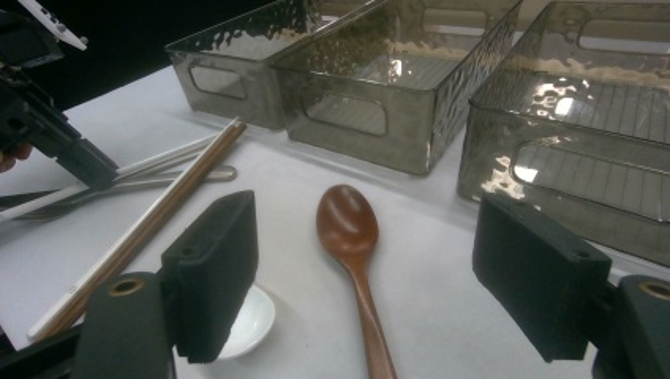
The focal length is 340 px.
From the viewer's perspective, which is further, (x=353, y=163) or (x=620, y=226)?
(x=353, y=163)

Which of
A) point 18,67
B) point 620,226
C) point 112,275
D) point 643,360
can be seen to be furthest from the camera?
point 18,67

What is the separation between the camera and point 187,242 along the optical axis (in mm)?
72

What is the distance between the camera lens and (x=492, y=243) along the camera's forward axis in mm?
90

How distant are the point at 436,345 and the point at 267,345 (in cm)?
9.1

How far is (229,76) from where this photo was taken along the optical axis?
34.9cm

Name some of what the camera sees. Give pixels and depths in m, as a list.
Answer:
- brown wooden spoon [348, 226]: 0.225 m

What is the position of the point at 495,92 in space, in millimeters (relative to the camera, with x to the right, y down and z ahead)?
(116, -70, 247)

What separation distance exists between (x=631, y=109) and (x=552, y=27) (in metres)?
0.116

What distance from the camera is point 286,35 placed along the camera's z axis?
1.758ft

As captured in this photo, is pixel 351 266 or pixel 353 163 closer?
pixel 351 266

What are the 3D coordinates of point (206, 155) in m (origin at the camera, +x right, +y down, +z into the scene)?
(-0.119, -0.032, 0.318)

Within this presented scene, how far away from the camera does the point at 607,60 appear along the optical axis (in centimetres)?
35.8

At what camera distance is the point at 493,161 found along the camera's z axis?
221mm

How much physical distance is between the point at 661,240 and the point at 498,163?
0.092 metres

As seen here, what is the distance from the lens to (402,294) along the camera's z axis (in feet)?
0.669

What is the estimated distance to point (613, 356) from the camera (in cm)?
6.0

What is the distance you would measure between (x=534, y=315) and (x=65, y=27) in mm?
347
